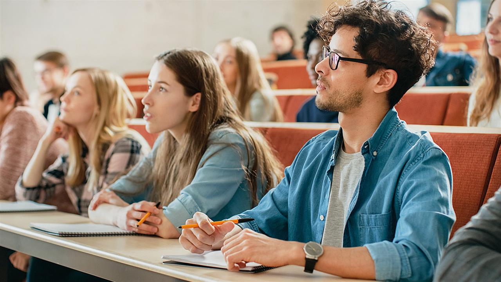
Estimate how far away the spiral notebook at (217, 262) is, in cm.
125.4
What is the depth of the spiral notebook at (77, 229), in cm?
170.4
